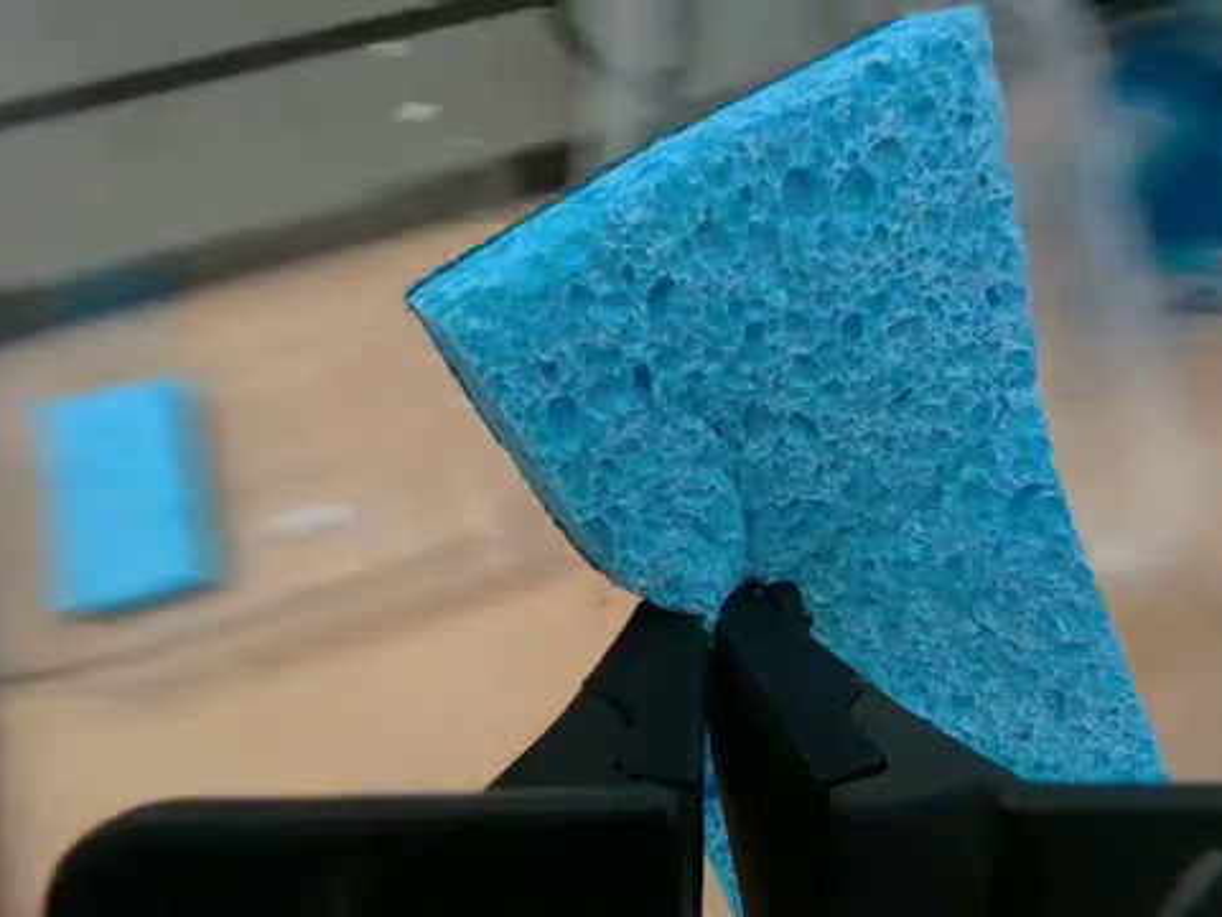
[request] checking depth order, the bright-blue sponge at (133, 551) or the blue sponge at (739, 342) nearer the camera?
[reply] blue sponge
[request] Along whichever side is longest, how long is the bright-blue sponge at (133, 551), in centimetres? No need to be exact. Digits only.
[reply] 10
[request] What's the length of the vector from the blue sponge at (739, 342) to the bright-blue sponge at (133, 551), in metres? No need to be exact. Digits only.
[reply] 0.34
